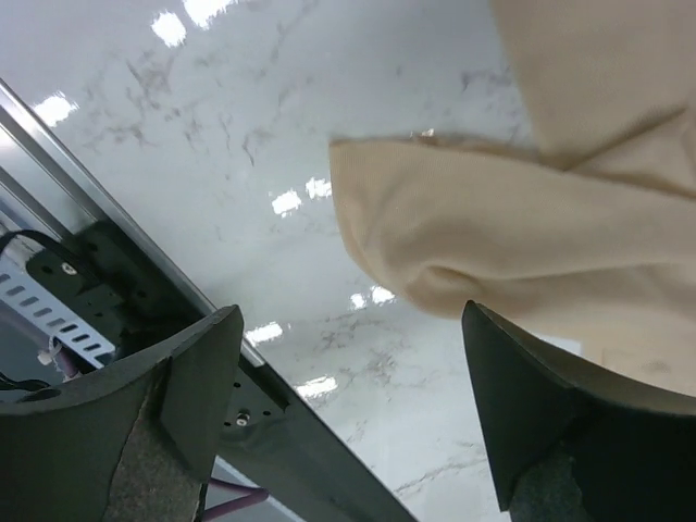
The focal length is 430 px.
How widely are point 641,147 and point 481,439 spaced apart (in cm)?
27.0

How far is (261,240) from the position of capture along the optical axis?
25.0 cm

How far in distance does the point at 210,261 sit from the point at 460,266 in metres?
0.149

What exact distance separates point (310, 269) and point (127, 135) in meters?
0.121

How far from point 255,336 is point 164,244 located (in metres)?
0.090

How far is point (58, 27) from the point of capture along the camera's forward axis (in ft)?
0.606

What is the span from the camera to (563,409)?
0.256 feet

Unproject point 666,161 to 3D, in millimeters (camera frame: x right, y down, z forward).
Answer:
(150, -49, 202)

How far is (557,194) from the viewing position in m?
0.214

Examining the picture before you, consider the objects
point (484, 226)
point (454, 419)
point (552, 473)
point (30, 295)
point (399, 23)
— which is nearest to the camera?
point (552, 473)

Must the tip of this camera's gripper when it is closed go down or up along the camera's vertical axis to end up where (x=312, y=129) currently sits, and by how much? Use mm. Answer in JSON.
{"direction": "up", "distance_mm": 83}

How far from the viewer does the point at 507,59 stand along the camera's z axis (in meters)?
0.183

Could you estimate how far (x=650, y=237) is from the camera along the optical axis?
0.222 meters

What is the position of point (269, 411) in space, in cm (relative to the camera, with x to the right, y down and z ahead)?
(-6.7, 11.7, 33.3)

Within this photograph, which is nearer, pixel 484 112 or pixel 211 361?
pixel 211 361

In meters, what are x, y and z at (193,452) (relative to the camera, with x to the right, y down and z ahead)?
(-0.040, 0.047, 0.105)

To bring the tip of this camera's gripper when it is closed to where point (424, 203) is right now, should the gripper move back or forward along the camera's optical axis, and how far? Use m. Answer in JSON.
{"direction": "forward", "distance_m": 0.077}

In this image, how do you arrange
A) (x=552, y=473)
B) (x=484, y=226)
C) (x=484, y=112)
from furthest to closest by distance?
(x=484, y=226) > (x=484, y=112) > (x=552, y=473)

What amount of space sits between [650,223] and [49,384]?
436 millimetres

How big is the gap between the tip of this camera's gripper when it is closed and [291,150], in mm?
104

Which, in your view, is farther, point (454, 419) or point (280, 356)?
point (454, 419)

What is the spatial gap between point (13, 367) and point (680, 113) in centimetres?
46.5

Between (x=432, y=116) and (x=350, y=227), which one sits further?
(x=350, y=227)

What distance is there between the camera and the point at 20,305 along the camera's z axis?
0.288m

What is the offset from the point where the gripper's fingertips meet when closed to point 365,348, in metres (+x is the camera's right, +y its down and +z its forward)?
(0.010, 0.043, 0.155)

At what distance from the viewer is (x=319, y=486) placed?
42.7cm

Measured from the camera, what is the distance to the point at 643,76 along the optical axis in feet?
0.600
